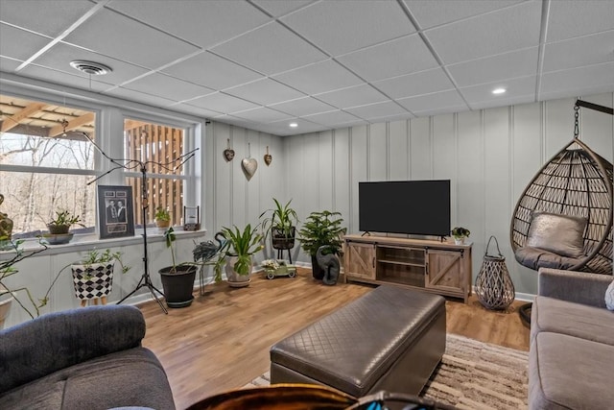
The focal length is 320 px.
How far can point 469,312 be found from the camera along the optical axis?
11.1ft

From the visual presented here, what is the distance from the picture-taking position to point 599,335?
1710 mm

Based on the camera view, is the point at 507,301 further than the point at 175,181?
No

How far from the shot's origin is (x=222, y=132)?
476cm

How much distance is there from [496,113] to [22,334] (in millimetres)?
4686

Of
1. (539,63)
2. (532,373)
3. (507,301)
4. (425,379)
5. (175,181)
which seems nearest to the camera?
(532,373)

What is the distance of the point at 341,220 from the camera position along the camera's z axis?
5.01 meters

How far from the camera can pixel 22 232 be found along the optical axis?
3.09m

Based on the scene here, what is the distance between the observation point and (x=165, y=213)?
160 inches

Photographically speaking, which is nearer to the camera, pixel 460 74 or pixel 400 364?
pixel 400 364

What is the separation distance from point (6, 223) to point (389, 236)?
4139 millimetres

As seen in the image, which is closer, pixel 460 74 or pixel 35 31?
pixel 35 31

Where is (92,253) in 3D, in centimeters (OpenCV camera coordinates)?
(-217, 49, 327)

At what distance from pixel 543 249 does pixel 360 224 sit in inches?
85.5

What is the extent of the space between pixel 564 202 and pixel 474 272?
127cm

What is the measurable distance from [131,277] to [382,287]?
9.32ft

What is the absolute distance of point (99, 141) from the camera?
3.57 meters

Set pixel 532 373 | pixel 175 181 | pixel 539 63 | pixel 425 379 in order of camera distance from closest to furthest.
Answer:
1. pixel 532 373
2. pixel 425 379
3. pixel 539 63
4. pixel 175 181

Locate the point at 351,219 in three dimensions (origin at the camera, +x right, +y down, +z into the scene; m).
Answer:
(0.70, 0.23, 5.11)

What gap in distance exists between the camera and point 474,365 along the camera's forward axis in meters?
2.28

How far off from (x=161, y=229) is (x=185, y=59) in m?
2.25

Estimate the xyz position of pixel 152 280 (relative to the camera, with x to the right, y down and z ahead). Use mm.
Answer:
(-1888, 924, 3945)

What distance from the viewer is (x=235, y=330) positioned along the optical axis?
9.68ft
